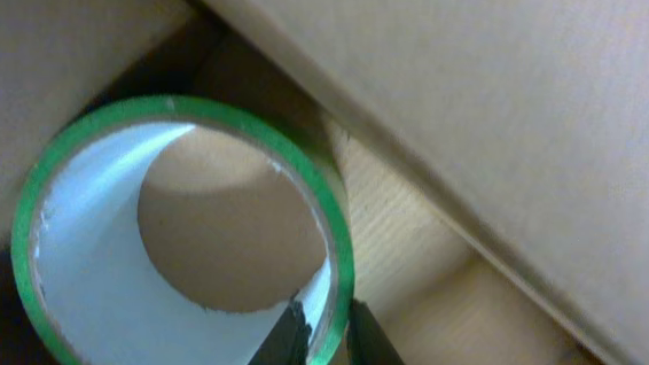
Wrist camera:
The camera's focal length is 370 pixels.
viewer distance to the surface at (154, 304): 13.5 cm
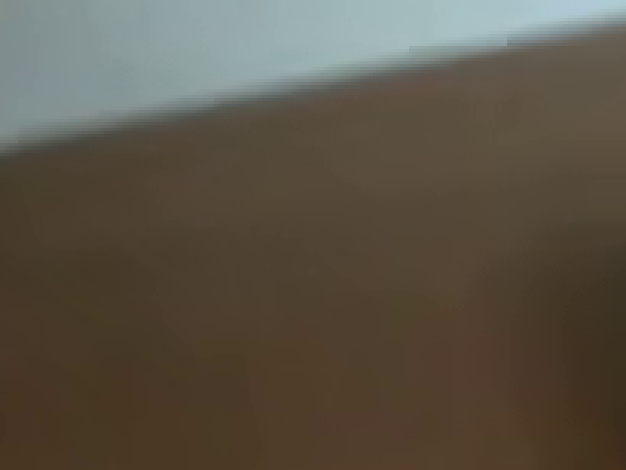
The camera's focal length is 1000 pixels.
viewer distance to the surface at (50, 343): 44.0 cm
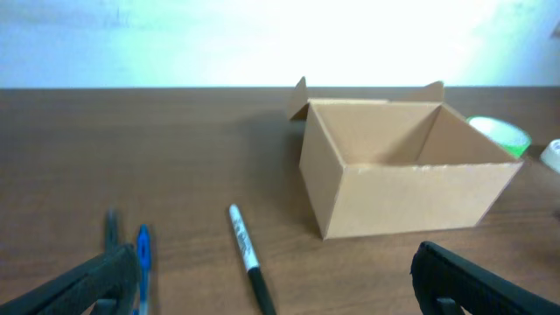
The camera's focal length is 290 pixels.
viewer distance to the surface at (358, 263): 28.8 cm
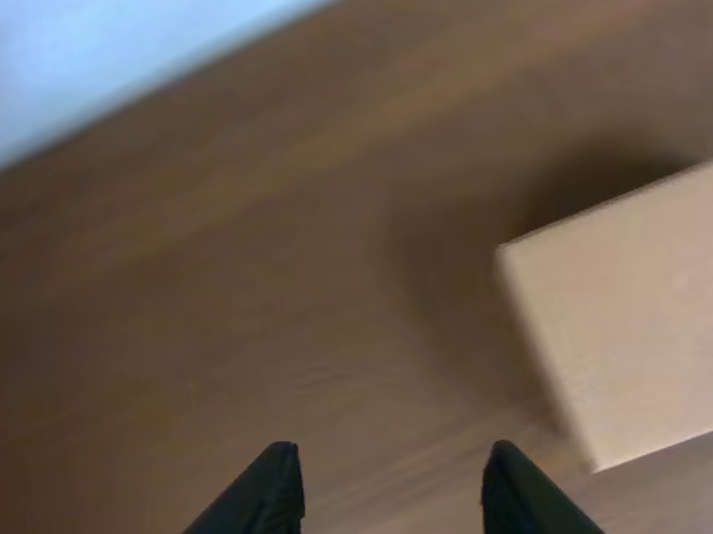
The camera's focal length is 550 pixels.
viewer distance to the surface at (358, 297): 44.7 cm
